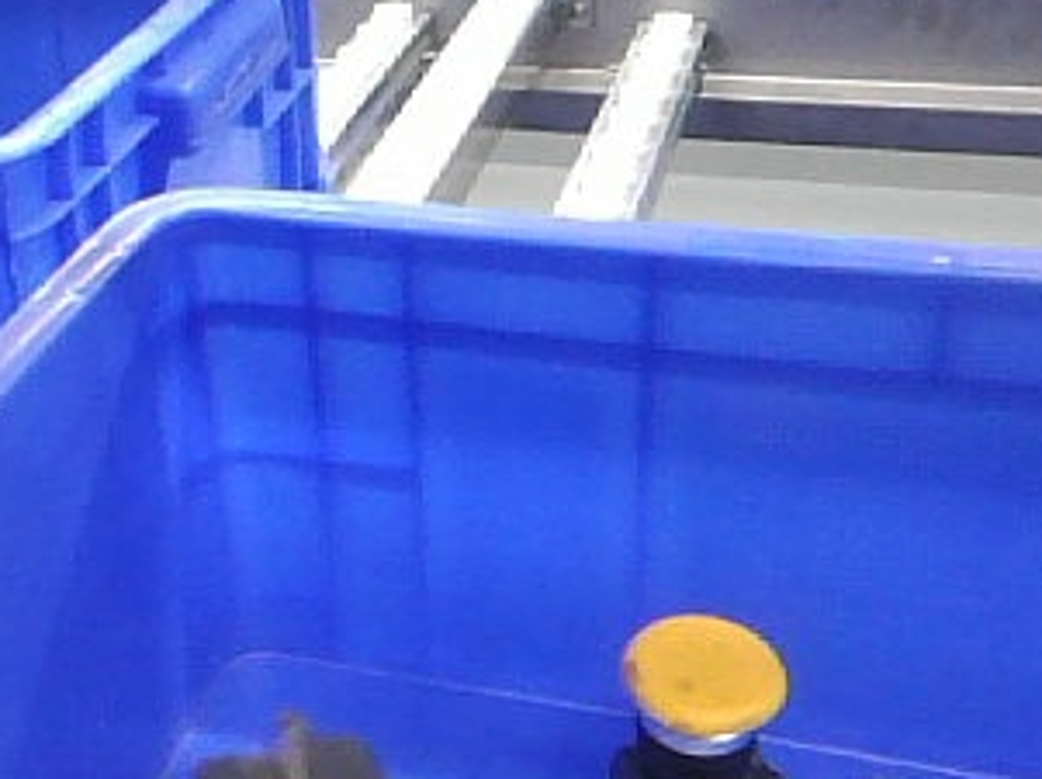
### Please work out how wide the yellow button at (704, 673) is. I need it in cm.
Approximately 3.7cm.

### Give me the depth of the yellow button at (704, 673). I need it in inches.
Approximately 15.8in.

